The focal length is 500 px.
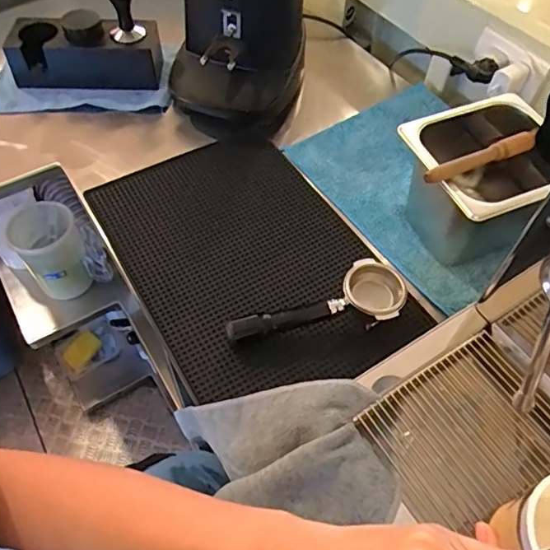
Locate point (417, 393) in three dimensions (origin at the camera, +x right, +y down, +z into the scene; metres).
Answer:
(0.131, 0.108, 0.467)

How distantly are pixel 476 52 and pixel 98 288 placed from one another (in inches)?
32.58

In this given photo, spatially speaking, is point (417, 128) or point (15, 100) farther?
point (15, 100)

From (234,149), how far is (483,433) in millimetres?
535

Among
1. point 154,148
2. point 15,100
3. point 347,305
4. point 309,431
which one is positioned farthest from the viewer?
point 154,148

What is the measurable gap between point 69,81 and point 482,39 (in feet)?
2.120

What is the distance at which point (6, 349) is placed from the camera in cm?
131.1

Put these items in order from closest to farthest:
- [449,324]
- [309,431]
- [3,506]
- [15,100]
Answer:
[3,506]
[309,431]
[449,324]
[15,100]

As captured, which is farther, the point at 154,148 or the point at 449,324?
the point at 154,148

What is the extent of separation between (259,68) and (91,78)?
27.6 centimetres

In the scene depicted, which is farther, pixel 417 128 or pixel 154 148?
pixel 154 148

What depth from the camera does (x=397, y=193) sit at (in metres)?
0.733

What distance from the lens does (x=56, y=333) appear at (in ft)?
3.473

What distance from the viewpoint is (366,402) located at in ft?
1.418

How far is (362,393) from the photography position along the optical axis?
43.5 cm

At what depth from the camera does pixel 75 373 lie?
1359 millimetres

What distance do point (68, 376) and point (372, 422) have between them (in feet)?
3.745

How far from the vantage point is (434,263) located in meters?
0.669

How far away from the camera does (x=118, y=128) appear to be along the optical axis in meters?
0.864

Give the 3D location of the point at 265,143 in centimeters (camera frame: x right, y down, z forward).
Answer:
(-1.5, -20.4, 77.5)

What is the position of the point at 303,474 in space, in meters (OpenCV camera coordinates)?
(0.024, 0.168, 0.428)

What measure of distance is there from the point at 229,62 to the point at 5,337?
964 millimetres

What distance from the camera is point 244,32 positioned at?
75.7 centimetres
